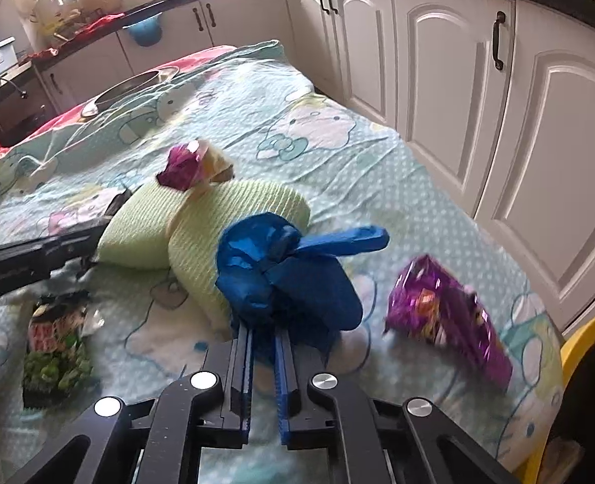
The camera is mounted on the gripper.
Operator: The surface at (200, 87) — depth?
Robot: Estimated at 0.367m.
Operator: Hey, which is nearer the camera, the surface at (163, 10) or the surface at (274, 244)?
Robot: Going with the surface at (274, 244).
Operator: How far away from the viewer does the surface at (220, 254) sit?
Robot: Its depth is about 0.122m.
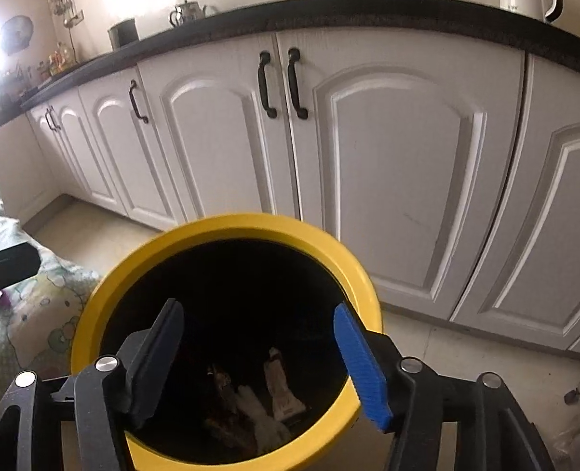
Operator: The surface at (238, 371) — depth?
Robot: Estimated at 0.421m.
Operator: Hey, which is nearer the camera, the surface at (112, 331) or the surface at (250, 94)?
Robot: Going with the surface at (112, 331).
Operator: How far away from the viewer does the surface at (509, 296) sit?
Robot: Its depth is about 0.496m.
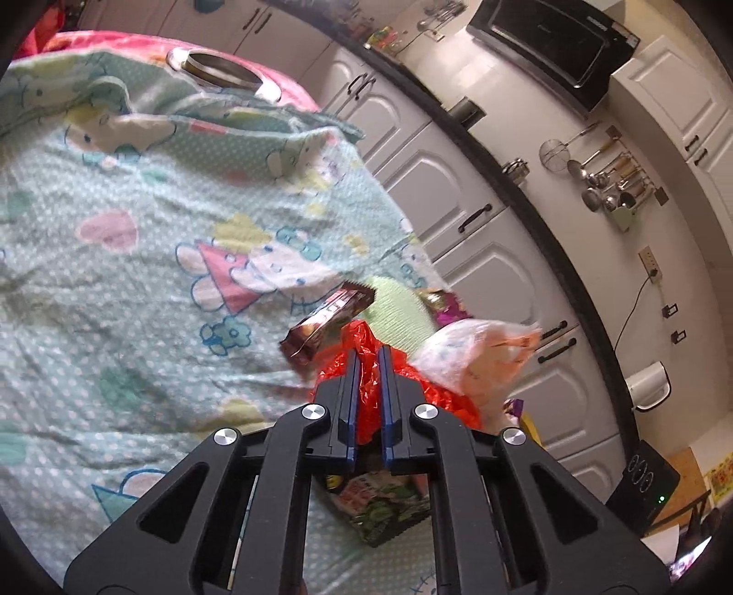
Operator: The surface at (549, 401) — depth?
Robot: Estimated at 0.667m.
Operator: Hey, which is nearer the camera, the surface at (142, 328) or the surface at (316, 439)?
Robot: Going with the surface at (316, 439).
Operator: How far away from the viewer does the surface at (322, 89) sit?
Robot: Its depth is about 1.100m.
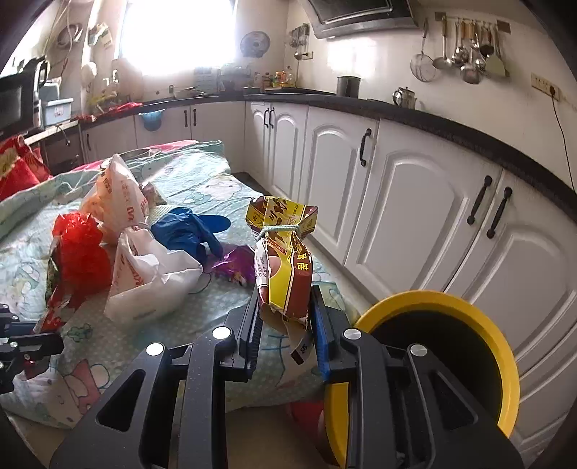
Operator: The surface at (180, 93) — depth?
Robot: Estimated at 1.469m.
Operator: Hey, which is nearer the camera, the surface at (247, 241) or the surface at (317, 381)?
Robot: Going with the surface at (317, 381).
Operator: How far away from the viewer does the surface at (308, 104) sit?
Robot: Its depth is about 0.826m.
